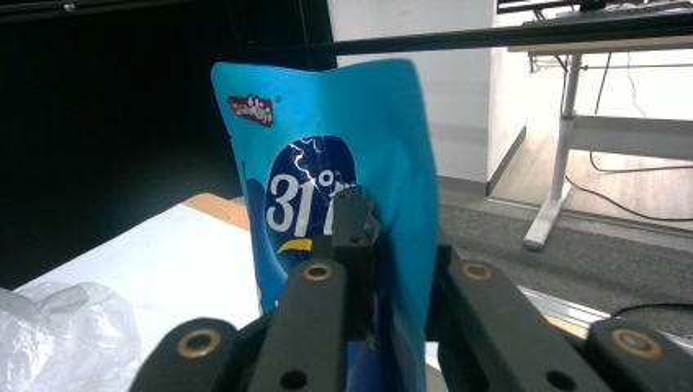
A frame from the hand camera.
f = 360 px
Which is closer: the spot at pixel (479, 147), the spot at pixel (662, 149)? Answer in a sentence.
Depth-wise, of the spot at pixel (479, 147) and the spot at pixel (662, 149), the nearer is the spot at pixel (662, 149).
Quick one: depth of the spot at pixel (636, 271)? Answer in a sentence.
From the lens, the spot at pixel (636, 271) is about 116.5 centimeters away.
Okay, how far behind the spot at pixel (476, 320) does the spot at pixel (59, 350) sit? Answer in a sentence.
Along the optical axis, the spot at pixel (59, 350) lies beyond the spot at pixel (476, 320) by 22.3 centimeters.
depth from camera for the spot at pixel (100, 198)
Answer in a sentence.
From where the picture was taken, the spot at pixel (100, 198) is about 120.2 centimeters away.
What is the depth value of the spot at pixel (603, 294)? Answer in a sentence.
The distance between the lens and the spot at pixel (603, 294) is 110.5 centimeters.
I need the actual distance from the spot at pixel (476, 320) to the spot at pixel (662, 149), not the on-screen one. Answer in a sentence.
The vector from the spot at pixel (476, 320) to the spot at pixel (662, 149) has a length of 164.8 centimeters.
